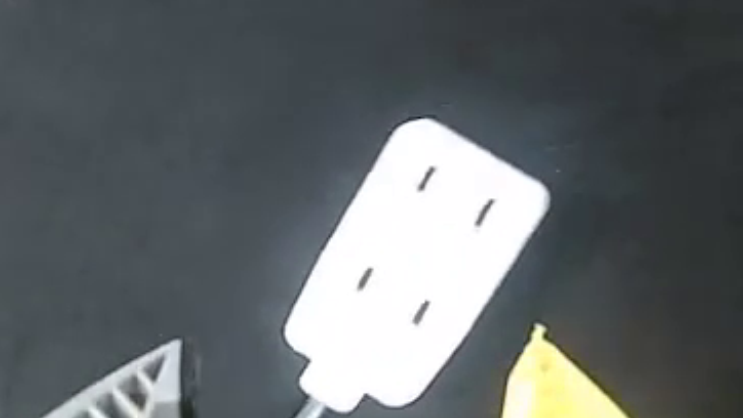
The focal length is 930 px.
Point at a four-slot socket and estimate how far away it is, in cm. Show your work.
Location: (415, 261)
Opposite edges: (328, 406), (482, 150)
Span in the image = √((482 − 328)² + (406 − 150)²) = 299 px
Physical span ≈ 5.8 cm
Distance from the camera = focal length × physical span / span in the image = 930 × 5.8 / 299 = 18.0 cm
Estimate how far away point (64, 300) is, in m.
0.199
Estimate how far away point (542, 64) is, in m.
0.188
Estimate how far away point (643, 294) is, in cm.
18.4
